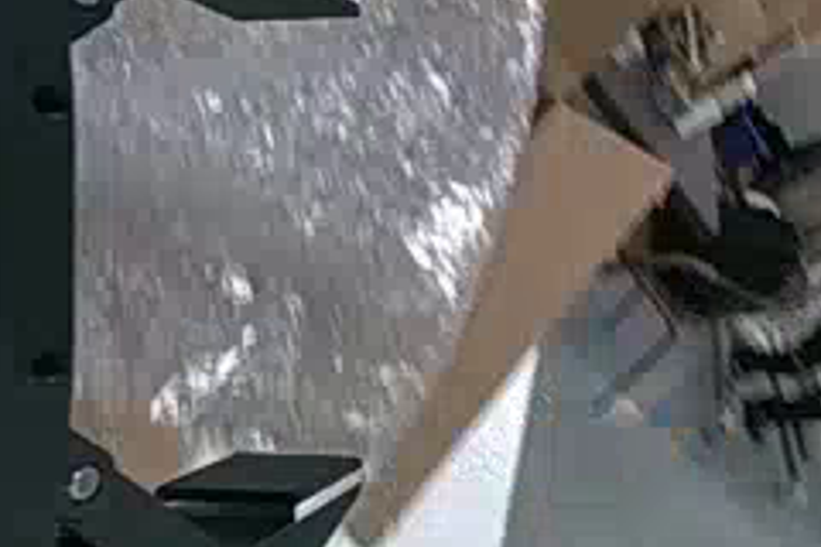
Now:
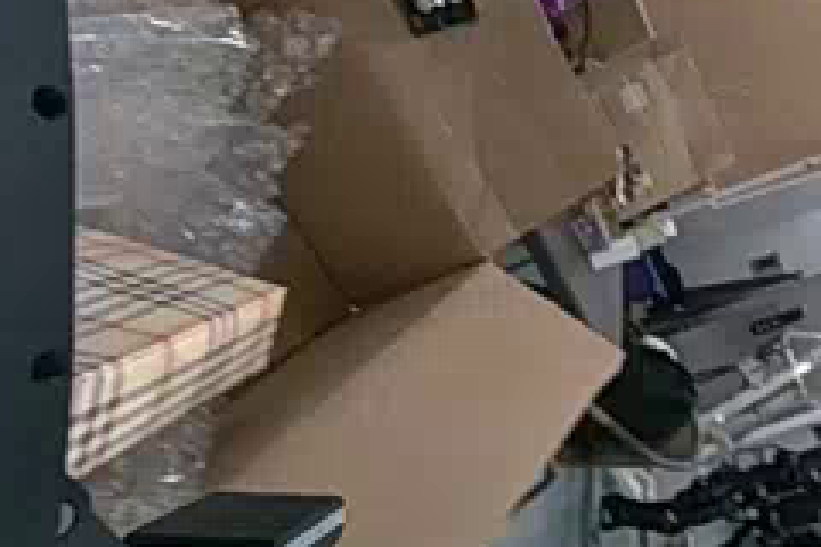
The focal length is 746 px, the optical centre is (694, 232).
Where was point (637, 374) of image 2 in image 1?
[737, 226]
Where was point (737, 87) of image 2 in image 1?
out of view
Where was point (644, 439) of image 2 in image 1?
[754, 288]
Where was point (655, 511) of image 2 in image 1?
[782, 357]
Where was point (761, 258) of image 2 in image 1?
out of view
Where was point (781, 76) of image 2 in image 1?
out of view
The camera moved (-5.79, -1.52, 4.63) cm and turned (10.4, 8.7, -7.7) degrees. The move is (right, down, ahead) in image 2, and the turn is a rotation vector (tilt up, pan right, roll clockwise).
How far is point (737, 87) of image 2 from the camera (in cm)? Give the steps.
Same point in image 1: out of view, so can't triangulate
Depth by eye: about 349.6 cm
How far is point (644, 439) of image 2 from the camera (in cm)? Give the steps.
Same point in image 1: (754, 288)
Lens distortion: small
Corrected for the turn = (754, 288) rotated by (-10.4, -8.7, 7.7) degrees = (623, 428)
Parallax in x = 623 - 644 = -21 px
Pixels from centre = 623 - 694 = -71 px
Depth = (focal length * move right - pixels from centre * move ahead) / parallax = (746 * (-5.79) - (-71) * 4.63) / (-21) = (-4319.34 - (-328.73)) / (-21) = -3990.61 / (-21) = 190.0 cm
